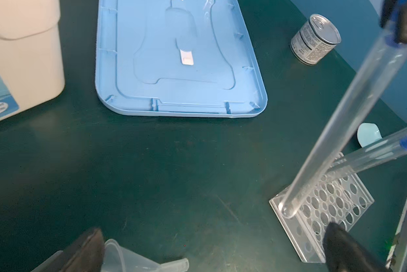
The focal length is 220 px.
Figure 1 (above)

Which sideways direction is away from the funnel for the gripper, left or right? Right.
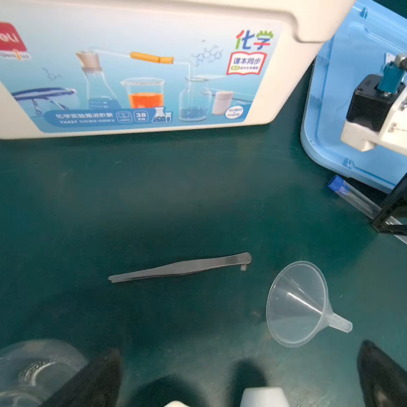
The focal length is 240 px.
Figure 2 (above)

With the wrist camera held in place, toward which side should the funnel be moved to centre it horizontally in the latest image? Left.
